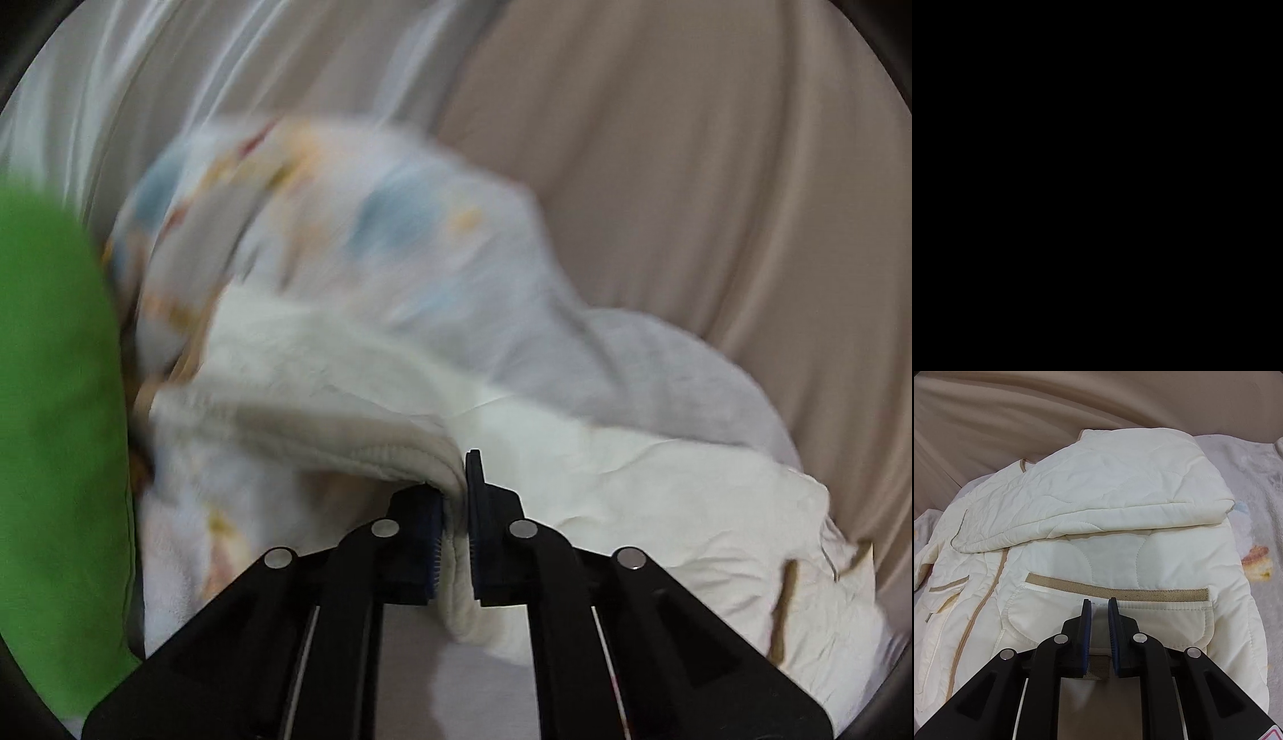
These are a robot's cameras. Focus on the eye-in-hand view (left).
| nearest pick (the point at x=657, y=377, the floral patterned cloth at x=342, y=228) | The floral patterned cloth at x=342, y=228 |
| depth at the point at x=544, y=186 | 37.6 cm |
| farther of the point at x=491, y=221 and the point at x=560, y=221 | The point at x=560, y=221 |
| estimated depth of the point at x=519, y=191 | 37.2 cm |
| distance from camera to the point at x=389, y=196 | 24.5 cm |
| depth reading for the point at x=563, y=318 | 33.8 cm |
